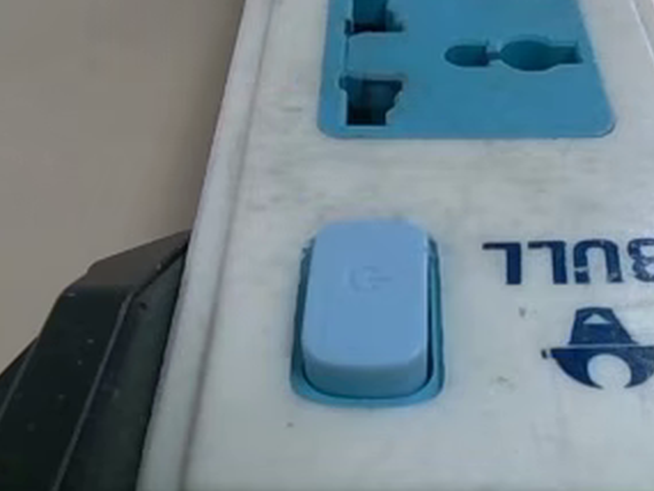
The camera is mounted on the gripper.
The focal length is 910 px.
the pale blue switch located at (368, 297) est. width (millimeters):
11
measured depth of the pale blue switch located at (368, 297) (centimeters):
7.8
